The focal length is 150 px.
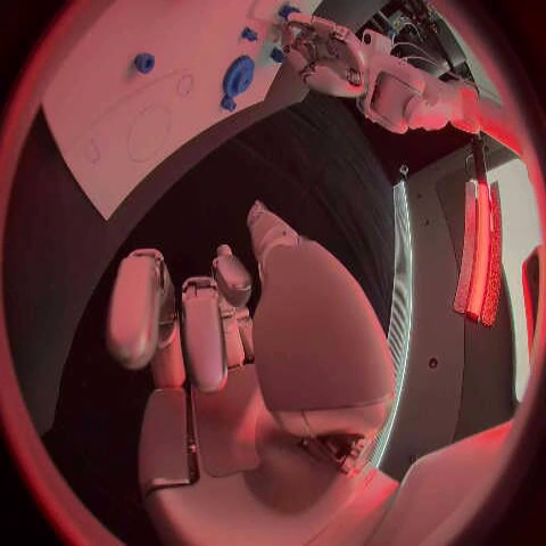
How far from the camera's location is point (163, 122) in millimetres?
130

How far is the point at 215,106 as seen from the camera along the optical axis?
19.3 centimetres

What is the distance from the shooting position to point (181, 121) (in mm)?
156

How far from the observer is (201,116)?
0.186m

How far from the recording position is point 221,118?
0.236m
